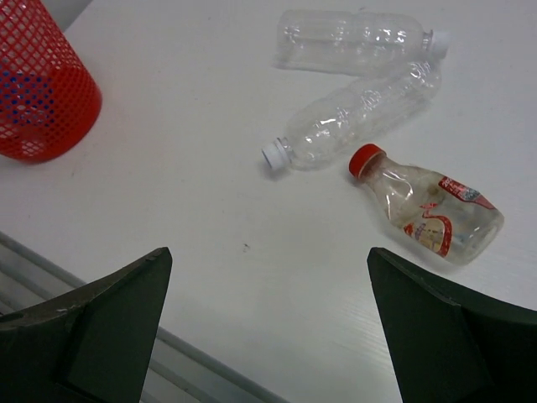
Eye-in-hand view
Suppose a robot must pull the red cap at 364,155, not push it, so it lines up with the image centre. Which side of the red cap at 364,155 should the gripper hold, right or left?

Left.

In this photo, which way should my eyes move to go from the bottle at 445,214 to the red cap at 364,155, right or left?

Left.

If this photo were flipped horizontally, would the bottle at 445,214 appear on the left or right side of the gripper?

Left.

